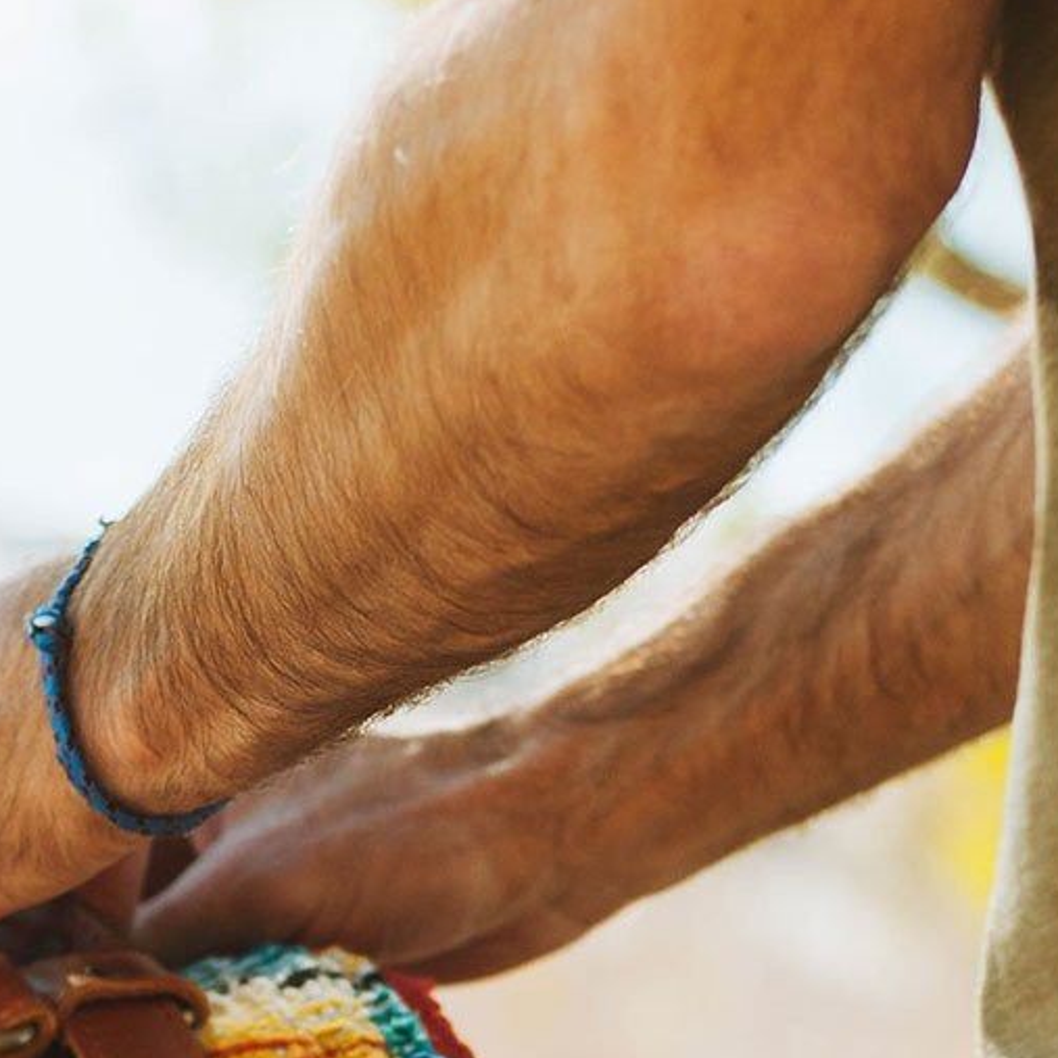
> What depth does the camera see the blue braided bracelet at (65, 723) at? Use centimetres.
130.8
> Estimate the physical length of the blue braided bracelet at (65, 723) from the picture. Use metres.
0.062
